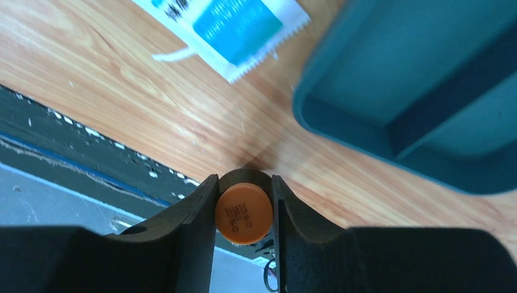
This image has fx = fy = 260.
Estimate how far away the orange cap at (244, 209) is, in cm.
12.2
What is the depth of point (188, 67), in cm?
15.5
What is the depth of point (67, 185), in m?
0.28
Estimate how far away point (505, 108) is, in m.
0.15
